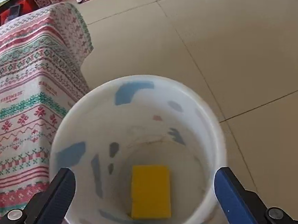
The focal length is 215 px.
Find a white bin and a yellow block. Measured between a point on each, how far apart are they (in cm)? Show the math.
White bin: at (140, 161), depth ~ 38.5 cm
Yellow block: at (151, 191), depth ~ 33.2 cm
Gap across the image ~ 4.3 cm
Depth gap = 38.5 - 33.2 = 5.3 cm
Straight-line distance = sqrt(gap across the image**2 + depth gap**2) = sqrt(4.3**2 + 5.3**2) = 6.8 cm
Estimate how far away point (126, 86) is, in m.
0.250
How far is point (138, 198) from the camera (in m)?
0.327
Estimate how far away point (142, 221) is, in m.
0.312
